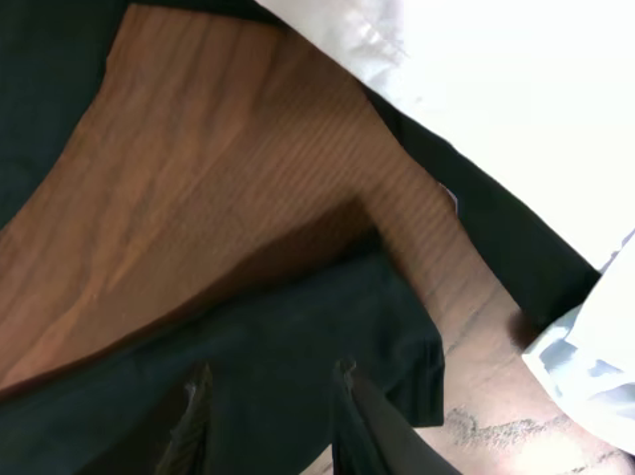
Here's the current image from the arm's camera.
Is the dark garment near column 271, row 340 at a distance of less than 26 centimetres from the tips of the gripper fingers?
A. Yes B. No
A
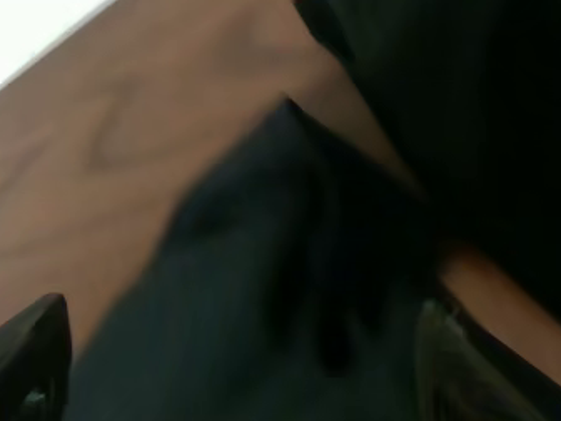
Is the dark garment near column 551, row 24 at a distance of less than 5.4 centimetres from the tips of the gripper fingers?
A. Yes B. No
B
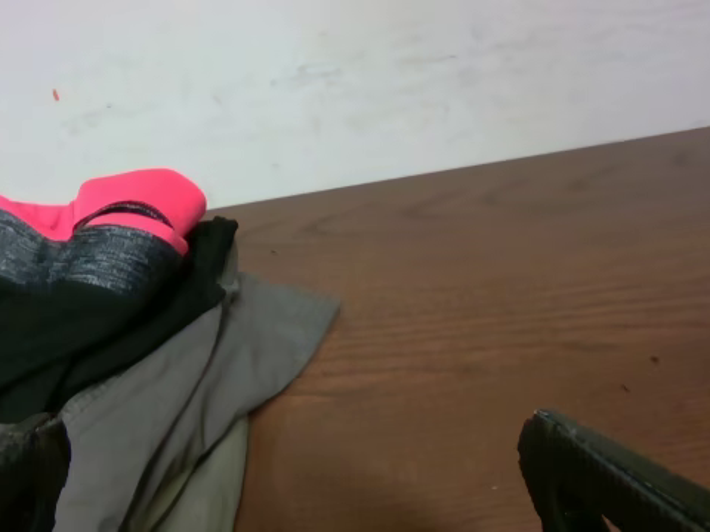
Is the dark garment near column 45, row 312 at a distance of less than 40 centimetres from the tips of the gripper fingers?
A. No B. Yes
B
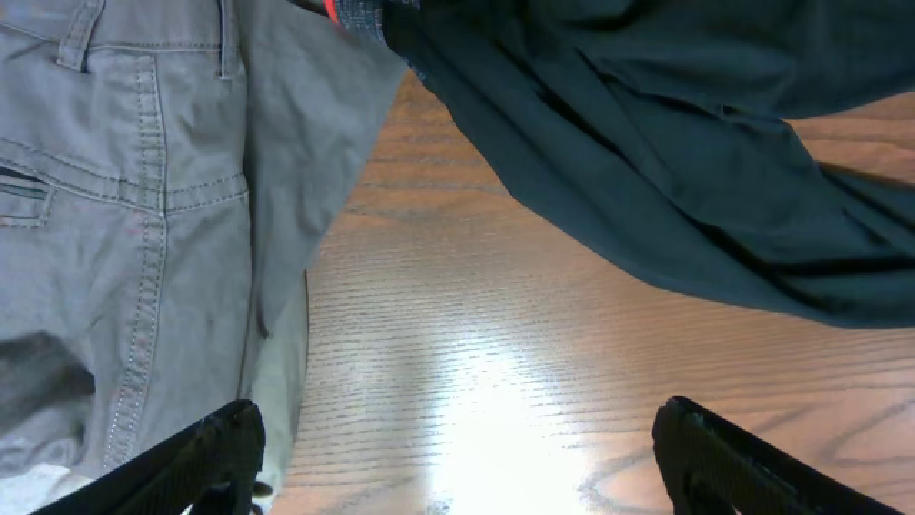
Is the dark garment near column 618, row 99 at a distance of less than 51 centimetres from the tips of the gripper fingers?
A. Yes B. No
A
